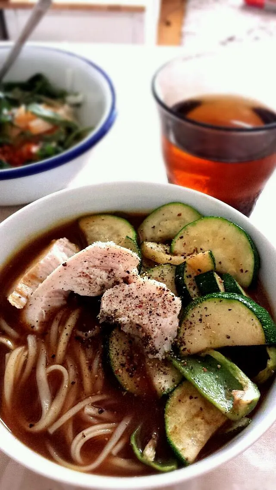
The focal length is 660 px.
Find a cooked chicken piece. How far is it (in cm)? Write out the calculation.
Pixel: (81, 280)
Opposite edges: (22, 315), (130, 250)
Span in pixels = √((130 - 22)² + (315 - 250)²) = 126 px
Actual span ≈ 7.0 cm
Distance from the camera = focal length × actual span / span in pixels = 660 × 7.0 / 126 = 36.7 cm
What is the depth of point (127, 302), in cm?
35.6
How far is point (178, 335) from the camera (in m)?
0.354
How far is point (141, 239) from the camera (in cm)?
40.4
